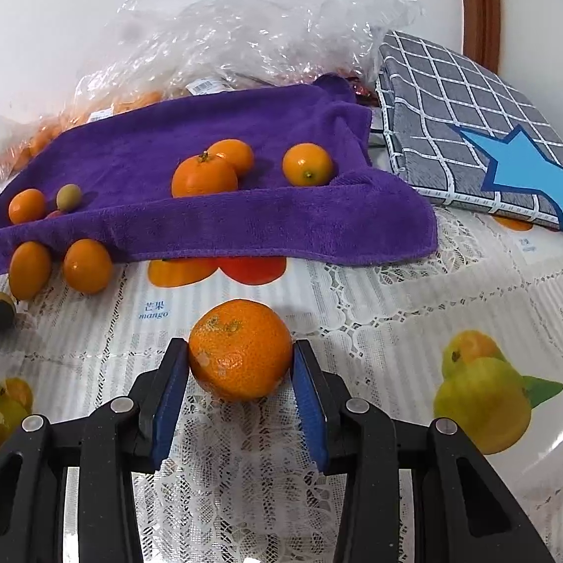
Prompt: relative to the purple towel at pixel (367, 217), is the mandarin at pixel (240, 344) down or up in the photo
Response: Down

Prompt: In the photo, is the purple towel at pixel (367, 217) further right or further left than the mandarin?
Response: Right

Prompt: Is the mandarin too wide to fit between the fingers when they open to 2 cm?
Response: Yes

